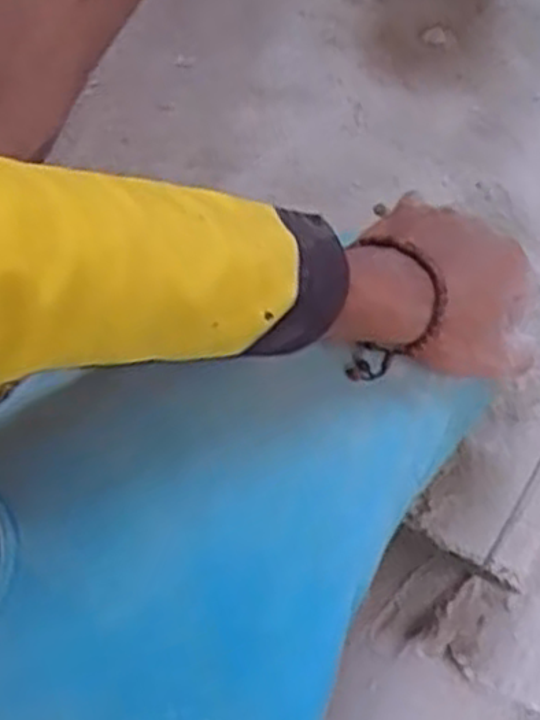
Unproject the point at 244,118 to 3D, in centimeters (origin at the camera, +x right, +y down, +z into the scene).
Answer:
(-2.1, -19.7, 77.2)

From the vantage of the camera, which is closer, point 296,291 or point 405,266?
point 296,291

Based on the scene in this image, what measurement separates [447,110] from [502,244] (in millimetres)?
300

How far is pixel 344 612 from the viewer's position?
0.447m

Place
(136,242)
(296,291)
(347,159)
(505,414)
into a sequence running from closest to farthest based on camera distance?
(136,242) < (296,291) < (505,414) < (347,159)

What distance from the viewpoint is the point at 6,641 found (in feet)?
1.355

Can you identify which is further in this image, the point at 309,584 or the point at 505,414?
the point at 505,414

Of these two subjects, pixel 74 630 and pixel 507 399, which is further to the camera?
pixel 507 399

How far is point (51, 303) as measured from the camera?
1.053ft

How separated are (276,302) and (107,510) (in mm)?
124

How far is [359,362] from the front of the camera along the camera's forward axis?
1.556ft

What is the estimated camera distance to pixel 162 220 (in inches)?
13.68

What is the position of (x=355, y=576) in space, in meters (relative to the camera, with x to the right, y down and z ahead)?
(0.041, 0.102, 0.453)

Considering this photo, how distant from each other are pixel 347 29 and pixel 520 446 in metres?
0.409

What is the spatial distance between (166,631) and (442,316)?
0.190 meters

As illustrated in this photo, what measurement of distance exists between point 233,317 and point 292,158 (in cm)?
41.2

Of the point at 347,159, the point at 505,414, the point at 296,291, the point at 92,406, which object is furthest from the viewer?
the point at 347,159

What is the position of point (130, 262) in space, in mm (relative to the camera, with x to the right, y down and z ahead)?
(-48, -34, 335)

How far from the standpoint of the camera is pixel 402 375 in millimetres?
482

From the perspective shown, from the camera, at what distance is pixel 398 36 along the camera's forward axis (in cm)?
80.0

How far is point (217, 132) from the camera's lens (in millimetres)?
768

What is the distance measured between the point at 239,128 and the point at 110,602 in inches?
17.86

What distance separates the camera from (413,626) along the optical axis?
0.672m
